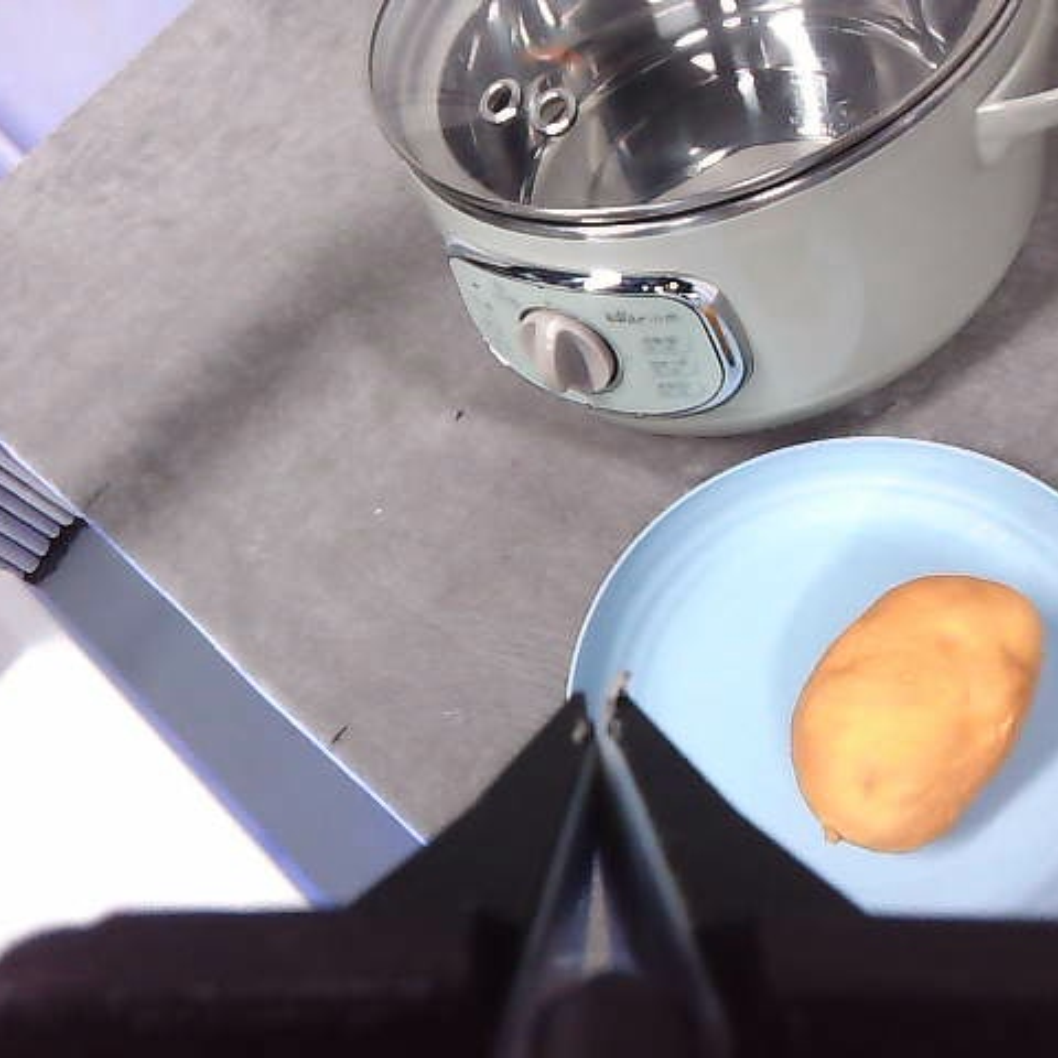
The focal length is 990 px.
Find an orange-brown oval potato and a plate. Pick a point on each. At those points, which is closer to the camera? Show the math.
Orange-brown oval potato: pixel (913, 706), depth ≈ 28.8 cm
Plate: pixel (726, 600), depth ≈ 38.1 cm
Compare the depths: 28.8 < 38.1
Closer to the camera: orange-brown oval potato
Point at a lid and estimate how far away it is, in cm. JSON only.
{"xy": [534, 109], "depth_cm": 42.8}
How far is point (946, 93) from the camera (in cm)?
29.8
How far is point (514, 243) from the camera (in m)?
0.336
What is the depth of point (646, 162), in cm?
47.4
